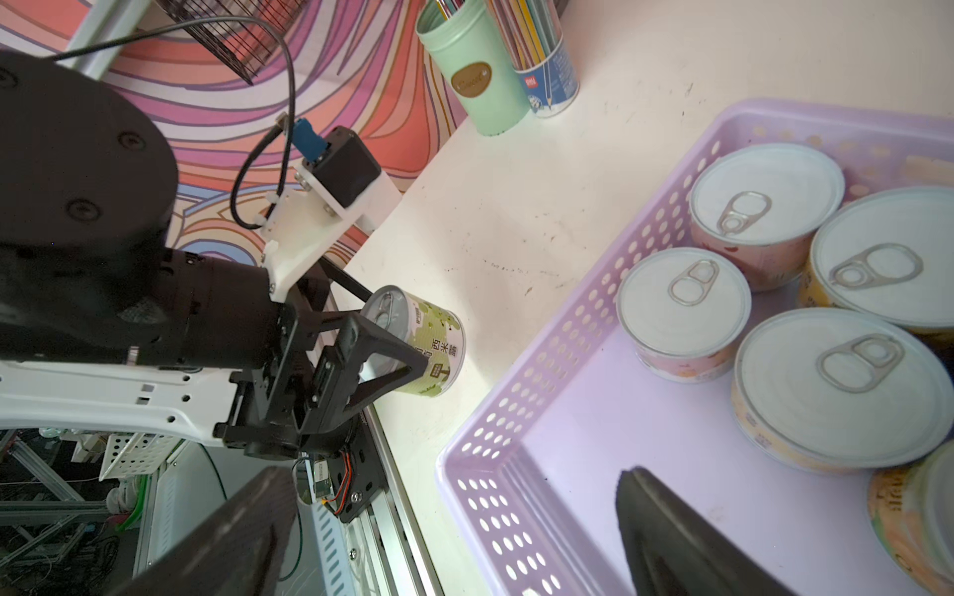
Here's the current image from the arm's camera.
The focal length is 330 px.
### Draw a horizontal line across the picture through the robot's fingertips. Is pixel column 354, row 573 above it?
No.

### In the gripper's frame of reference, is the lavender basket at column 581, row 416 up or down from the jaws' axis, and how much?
The gripper should go 128 millimetres down.

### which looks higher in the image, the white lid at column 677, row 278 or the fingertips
The white lid at column 677, row 278 is higher in the image.

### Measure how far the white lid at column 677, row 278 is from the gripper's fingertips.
That's about 215 millimetres.

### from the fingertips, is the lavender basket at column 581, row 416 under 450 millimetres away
yes

